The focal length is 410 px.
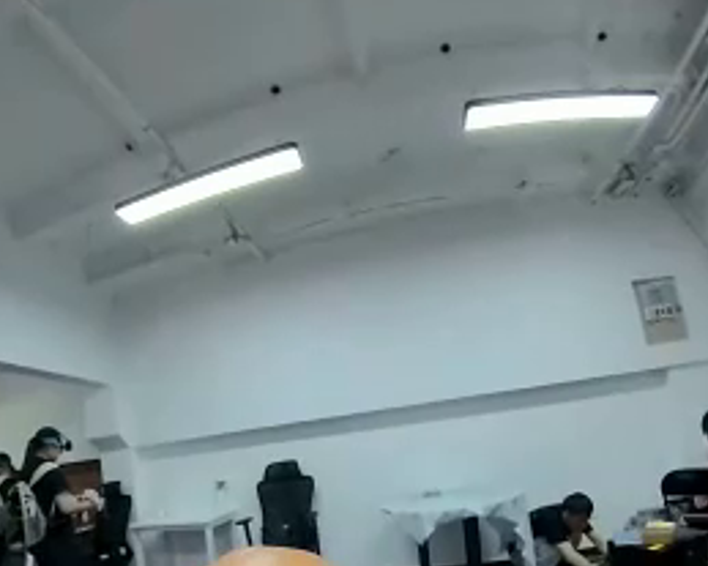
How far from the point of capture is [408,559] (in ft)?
9.93

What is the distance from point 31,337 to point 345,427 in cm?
288.0

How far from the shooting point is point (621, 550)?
1803 mm

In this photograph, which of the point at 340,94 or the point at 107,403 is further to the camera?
the point at 107,403

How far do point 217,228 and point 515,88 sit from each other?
2.68 metres

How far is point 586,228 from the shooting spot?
3.87 meters

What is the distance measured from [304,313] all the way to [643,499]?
343.6 centimetres

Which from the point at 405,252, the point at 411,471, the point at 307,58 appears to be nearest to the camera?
the point at 307,58

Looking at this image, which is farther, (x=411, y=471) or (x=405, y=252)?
(x=405, y=252)

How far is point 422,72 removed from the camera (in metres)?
2.95

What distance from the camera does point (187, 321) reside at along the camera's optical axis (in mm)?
4037

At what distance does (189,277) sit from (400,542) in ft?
10.89

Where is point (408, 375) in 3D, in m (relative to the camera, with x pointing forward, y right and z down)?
(3.590, 0.485, 0.778)

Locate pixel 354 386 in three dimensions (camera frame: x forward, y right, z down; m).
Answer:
(3.611, 0.015, 0.894)

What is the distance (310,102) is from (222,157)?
80.2 centimetres

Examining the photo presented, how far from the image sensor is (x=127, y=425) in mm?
3678

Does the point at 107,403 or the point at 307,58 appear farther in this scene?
the point at 107,403

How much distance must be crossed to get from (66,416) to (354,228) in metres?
3.73

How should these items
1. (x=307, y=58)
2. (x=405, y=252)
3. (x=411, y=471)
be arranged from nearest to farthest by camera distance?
1. (x=307, y=58)
2. (x=411, y=471)
3. (x=405, y=252)

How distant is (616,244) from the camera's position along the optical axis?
3785 millimetres

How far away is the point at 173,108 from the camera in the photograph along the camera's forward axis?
9.092 feet

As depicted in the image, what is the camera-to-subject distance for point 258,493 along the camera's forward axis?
328.3 cm

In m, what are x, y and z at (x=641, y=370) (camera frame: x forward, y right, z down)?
(3.378, 2.510, 0.585)
